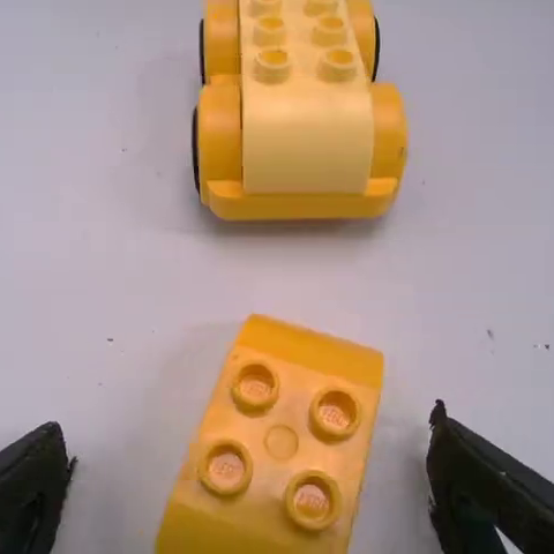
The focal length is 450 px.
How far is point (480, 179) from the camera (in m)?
0.148
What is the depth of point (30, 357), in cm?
11.6
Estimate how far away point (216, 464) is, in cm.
8.2
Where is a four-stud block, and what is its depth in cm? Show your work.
Location: (296, 429)
Opposite edges: (197, 430), (363, 480)
Span in pixels = √((363 − 197)² + (480 − 430)²) = 173 px
Physical span ≈ 3.1 cm
Distance from the camera = focal length × physical span ÷ span in pixels = 450 × 3.1 ÷ 173 = 8.1 cm
